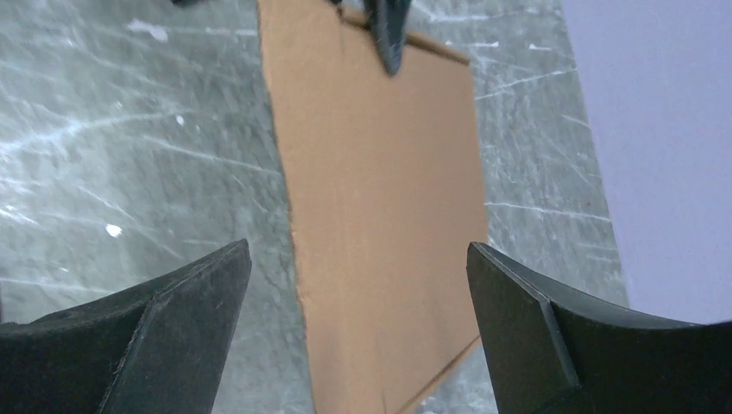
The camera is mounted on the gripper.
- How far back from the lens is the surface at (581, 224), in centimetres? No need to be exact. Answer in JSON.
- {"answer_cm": 54}
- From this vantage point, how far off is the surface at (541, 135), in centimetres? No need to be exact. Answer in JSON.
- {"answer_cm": 53}
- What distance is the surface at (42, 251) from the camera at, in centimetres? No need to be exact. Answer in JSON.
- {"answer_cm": 28}
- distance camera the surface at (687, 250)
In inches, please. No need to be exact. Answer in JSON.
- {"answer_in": 20}
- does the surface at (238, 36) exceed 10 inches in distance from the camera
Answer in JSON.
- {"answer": true}
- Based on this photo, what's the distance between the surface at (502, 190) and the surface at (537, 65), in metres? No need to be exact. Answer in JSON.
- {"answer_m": 0.21}
